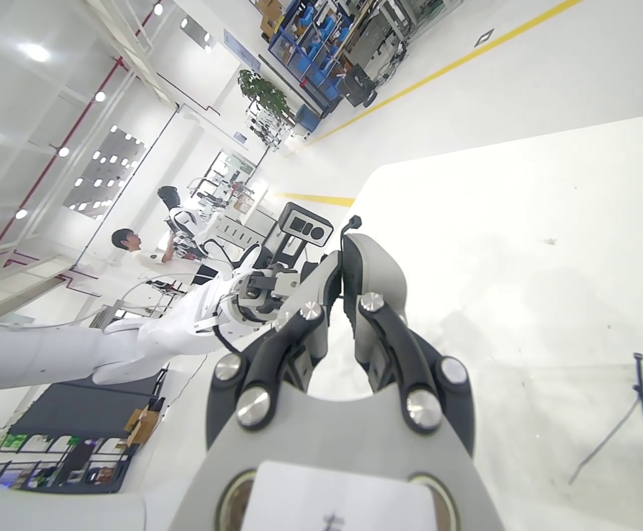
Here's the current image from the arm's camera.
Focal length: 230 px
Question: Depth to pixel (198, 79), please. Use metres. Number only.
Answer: 5.25

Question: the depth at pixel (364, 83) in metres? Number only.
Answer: 3.19

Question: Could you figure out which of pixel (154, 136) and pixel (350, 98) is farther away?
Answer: pixel (154, 136)

